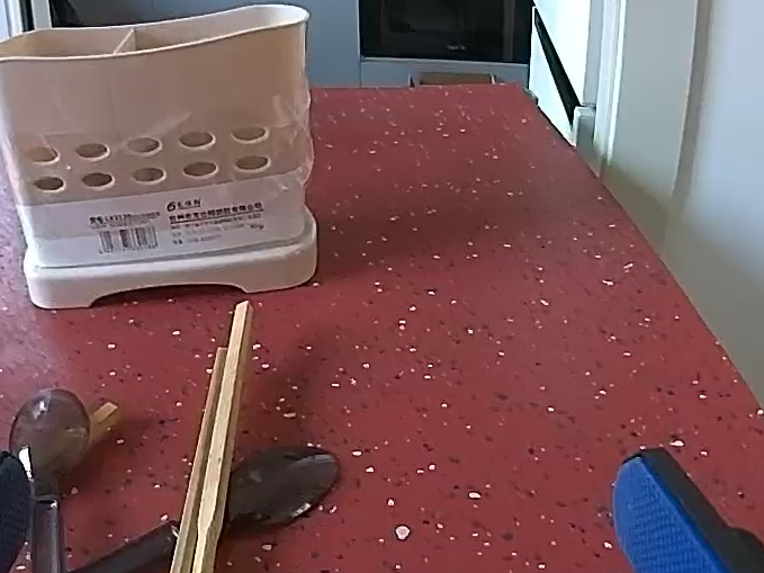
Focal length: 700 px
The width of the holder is 147mm.
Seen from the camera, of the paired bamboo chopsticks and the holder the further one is the holder.
